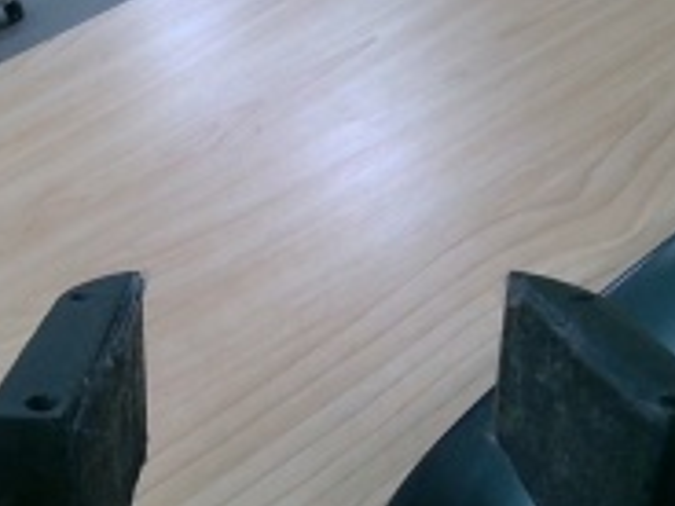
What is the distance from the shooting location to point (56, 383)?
73mm

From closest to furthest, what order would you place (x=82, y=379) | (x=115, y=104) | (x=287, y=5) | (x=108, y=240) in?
(x=82, y=379)
(x=108, y=240)
(x=115, y=104)
(x=287, y=5)

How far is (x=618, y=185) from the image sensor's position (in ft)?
1.011

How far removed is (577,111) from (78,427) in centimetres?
30.9

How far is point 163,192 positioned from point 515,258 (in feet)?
0.515

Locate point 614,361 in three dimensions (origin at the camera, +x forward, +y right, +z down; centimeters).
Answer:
(8.2, 2.7, 1.1)

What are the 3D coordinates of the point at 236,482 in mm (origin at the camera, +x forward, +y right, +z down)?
(237, -31, 70)

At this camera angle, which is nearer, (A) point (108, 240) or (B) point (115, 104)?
(A) point (108, 240)

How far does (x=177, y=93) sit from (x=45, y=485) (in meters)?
0.369

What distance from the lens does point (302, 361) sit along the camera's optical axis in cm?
26.8

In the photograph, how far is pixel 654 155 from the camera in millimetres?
318

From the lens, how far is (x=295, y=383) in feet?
0.858

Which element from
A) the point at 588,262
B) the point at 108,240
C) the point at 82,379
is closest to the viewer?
the point at 82,379

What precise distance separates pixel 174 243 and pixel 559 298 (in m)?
0.248

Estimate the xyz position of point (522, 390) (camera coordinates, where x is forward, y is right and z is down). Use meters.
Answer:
(0.099, 0.022, 0.017)

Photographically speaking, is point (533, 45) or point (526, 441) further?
point (533, 45)

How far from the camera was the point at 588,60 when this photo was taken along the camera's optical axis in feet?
1.222

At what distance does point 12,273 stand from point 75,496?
0.929 ft

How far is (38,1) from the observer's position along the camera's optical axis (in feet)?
6.902

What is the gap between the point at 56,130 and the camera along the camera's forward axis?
0.413 m

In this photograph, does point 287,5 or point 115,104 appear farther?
point 287,5

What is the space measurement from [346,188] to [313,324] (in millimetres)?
76

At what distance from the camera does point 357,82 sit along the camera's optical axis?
1.294ft
